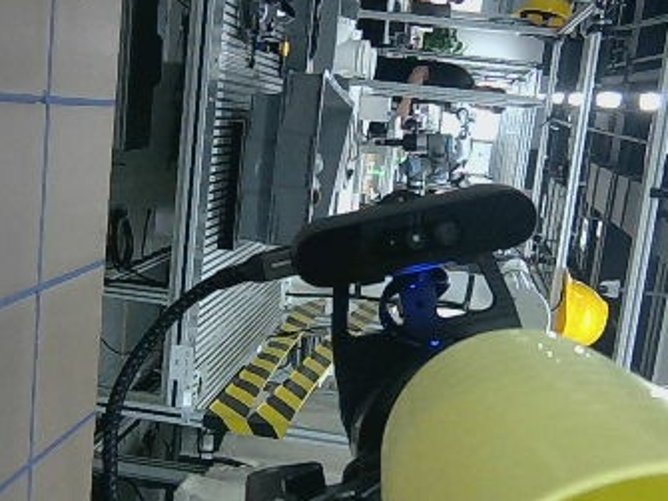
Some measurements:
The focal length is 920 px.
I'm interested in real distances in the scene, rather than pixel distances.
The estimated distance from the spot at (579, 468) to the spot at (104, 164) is 130.5 cm.
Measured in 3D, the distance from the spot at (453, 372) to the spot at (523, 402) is 3.0 cm.
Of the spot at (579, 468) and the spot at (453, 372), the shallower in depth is the spot at (579, 468).
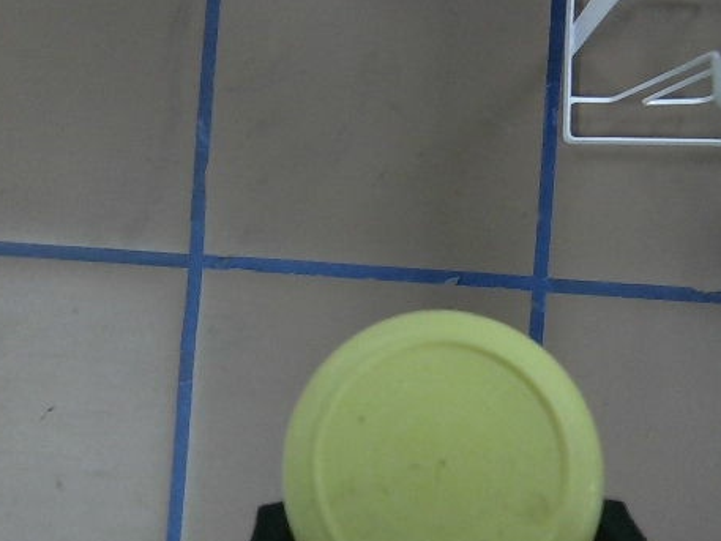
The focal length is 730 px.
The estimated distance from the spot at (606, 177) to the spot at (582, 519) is 40.2 cm.
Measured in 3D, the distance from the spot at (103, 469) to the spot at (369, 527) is 44.0 cm.
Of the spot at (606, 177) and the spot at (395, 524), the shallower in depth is the spot at (395, 524).
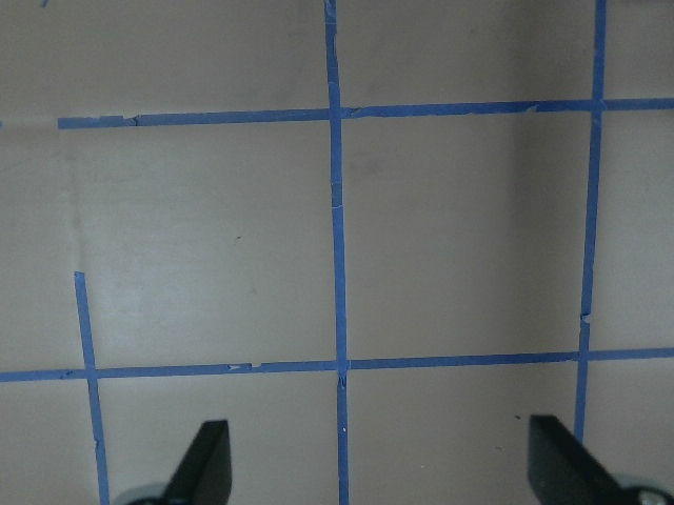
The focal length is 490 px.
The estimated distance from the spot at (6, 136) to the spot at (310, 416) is 38.8 cm.
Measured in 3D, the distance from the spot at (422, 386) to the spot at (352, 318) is 10.0 cm.
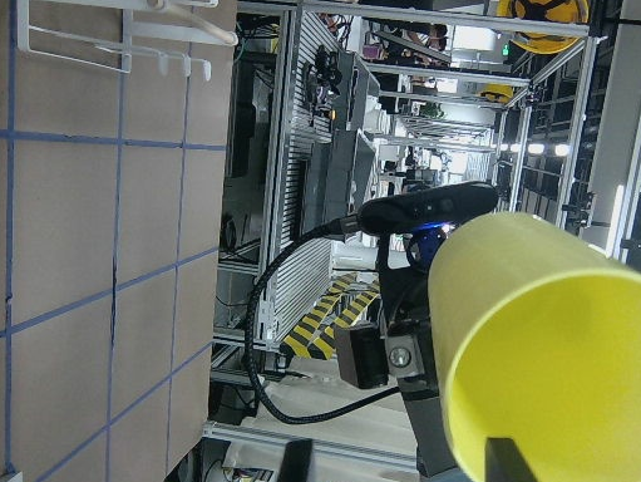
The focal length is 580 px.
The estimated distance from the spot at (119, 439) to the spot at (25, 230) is 48.6 cm.
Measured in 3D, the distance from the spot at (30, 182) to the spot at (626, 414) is 74.1 cm.
